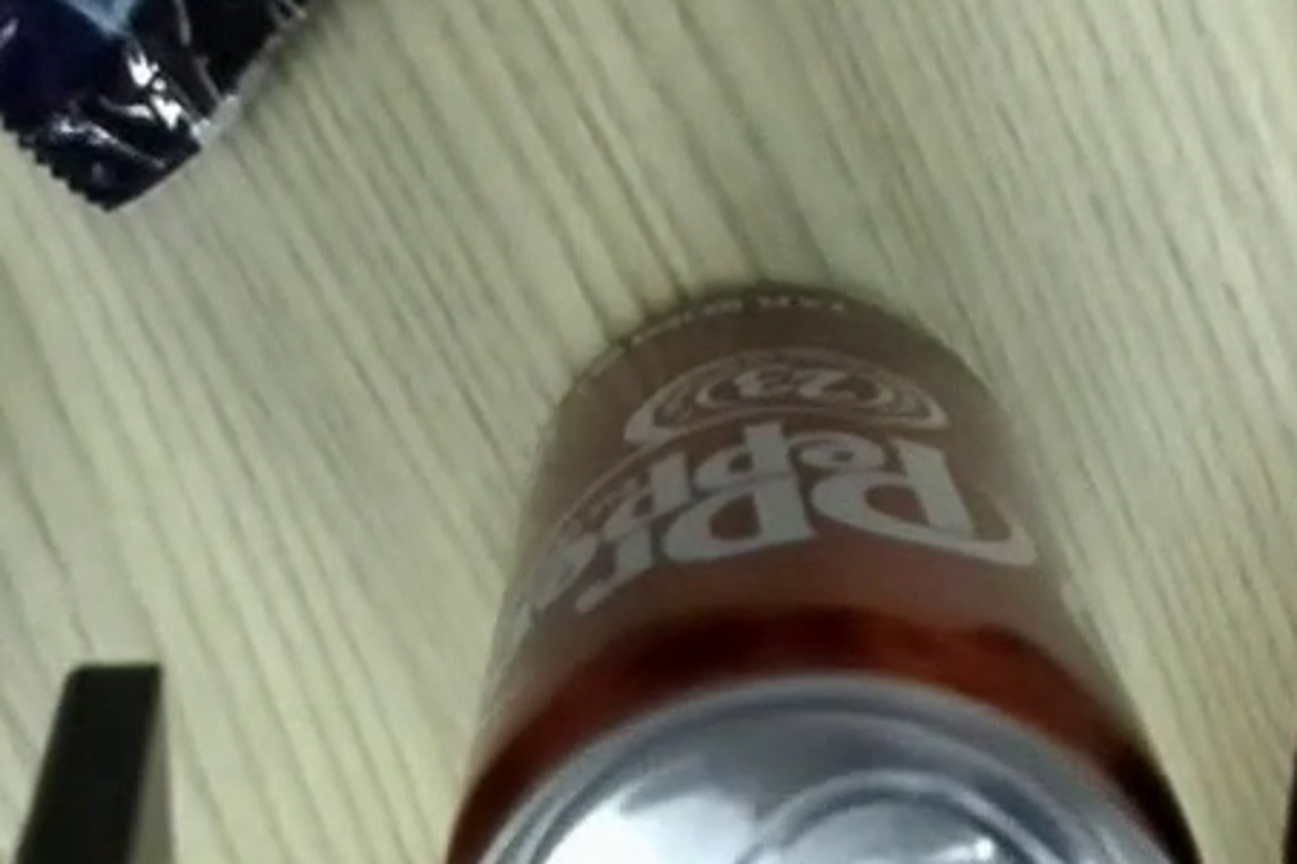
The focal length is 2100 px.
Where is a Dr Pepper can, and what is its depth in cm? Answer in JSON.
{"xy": [822, 727], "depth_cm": 13.8}
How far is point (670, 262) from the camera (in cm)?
23.7
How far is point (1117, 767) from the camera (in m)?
0.14
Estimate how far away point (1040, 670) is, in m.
0.14
